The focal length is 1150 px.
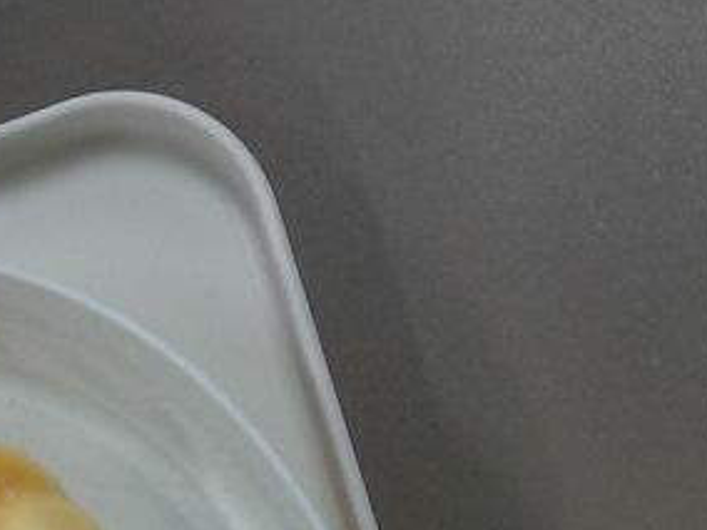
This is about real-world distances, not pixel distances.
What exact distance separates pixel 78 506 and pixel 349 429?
5.5 centimetres

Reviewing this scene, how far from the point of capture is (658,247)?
0.227 metres

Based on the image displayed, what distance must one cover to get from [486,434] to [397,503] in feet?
0.071

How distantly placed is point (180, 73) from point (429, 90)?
0.172 ft

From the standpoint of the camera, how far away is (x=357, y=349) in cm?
22.9

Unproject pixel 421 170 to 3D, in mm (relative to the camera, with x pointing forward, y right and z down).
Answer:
(234, 13, -19)

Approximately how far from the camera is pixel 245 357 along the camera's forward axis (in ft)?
0.756

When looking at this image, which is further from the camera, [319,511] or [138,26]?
[138,26]

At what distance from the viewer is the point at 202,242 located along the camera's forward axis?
9.27 inches

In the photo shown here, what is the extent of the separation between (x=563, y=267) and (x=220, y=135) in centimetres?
7.1

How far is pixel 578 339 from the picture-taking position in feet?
0.739

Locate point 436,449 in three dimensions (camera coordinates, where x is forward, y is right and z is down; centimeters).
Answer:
(22.4, 1.6, 3.5)

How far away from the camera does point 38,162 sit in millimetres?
241

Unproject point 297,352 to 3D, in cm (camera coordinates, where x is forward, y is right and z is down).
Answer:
(22.6, -1.1, 1.7)

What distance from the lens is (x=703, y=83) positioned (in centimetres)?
23.1

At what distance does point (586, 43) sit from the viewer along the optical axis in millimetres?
235

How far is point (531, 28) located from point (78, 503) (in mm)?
130

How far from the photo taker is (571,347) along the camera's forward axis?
225 millimetres

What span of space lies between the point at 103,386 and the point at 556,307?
0.090 metres

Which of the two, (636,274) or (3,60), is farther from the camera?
(3,60)
